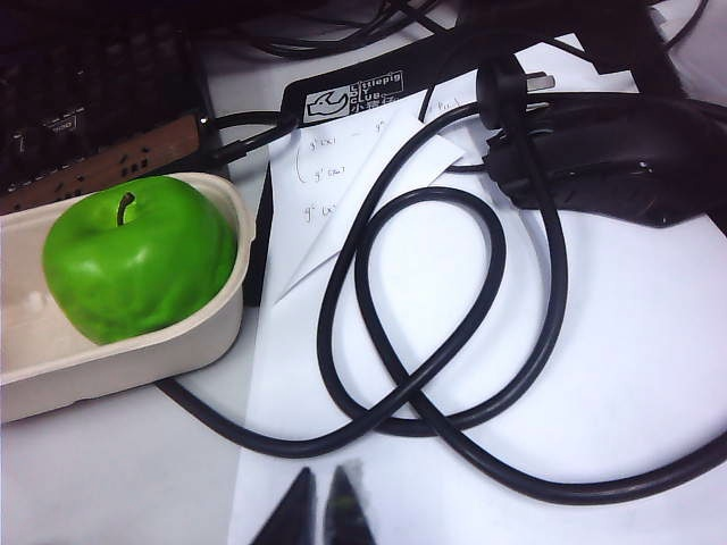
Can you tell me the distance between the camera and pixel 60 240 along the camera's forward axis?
21.4cm

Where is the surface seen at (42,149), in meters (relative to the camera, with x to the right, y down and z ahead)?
(-0.217, -0.080, 0.343)

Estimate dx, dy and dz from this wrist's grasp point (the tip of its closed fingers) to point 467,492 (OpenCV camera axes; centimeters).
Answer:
(4.5, 4.6, 9.8)

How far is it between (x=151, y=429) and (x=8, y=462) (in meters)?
0.072

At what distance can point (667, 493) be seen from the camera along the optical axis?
7.09 inches

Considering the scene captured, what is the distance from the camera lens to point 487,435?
0.675ft

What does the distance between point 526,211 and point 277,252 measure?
13.8 centimetres

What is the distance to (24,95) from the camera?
37.4 cm

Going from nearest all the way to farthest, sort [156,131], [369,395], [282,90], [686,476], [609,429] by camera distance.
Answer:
[686,476] < [609,429] < [369,395] < [156,131] < [282,90]

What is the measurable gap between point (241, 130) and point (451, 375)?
0.821ft

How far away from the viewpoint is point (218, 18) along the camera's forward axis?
1.552 ft

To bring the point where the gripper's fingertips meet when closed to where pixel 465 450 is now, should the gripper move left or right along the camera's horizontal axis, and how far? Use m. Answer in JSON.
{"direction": "right", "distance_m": 0.044}

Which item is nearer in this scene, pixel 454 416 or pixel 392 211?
pixel 454 416

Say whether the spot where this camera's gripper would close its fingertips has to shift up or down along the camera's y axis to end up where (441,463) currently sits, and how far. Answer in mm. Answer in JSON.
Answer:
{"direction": "down", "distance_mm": 38}

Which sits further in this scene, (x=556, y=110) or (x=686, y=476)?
(x=556, y=110)

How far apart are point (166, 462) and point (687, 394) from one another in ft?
0.708

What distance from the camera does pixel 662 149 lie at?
0.794 ft

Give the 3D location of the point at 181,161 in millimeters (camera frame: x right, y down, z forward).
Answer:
(-108, -62, 295)

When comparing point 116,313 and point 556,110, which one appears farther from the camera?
point 556,110

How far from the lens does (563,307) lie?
222mm

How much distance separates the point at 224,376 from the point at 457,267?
0.412ft

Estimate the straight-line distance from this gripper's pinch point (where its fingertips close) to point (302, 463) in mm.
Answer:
126

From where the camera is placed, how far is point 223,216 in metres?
0.245

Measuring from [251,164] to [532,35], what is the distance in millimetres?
210

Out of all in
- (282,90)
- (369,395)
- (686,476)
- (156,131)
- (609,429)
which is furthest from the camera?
(282,90)

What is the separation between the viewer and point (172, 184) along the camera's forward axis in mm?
233

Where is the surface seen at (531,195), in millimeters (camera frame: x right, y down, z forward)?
(82, -38, 262)
